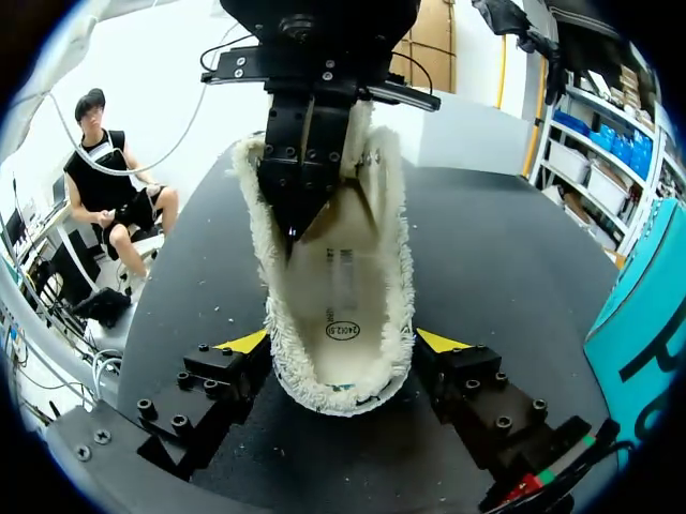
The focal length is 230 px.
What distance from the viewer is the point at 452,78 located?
1.127 metres

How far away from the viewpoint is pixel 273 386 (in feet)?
0.353

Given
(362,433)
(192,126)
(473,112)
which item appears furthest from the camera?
(192,126)

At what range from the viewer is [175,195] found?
1.023 m

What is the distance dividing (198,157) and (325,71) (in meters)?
1.697

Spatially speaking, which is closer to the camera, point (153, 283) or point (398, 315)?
point (398, 315)

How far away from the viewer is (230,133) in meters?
1.251

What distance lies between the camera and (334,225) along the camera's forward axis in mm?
145

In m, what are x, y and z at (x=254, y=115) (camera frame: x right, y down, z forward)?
(-0.587, -0.919, 1.216)

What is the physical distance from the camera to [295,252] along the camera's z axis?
0.466ft

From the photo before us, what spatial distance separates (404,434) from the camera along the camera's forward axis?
8.6cm

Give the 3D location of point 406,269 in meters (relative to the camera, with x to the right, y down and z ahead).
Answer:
(0.028, 0.007, 0.098)

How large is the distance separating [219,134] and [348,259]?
161.1cm

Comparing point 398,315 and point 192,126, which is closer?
point 398,315

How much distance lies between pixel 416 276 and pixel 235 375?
145 mm

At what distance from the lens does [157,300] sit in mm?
145

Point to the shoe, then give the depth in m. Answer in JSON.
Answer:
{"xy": [343, 311], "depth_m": 0.123}

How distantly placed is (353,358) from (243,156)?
120 millimetres
